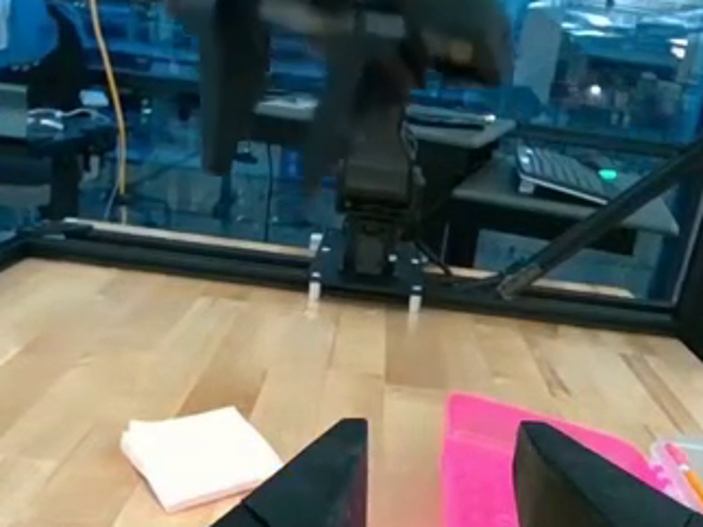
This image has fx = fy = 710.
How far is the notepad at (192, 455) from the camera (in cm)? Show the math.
Real size ≈ 7.6 cm
Edge pixels: (140, 470), (259, 436)
Apparent size = √((259 - 140)² + (470 - 436)²) = 124 px
Depth = focal length · real size / apparent size = 710 · 7.6 / 124 = 43.5 cm
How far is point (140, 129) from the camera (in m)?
2.99
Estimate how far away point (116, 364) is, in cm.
54.0
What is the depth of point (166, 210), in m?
2.95
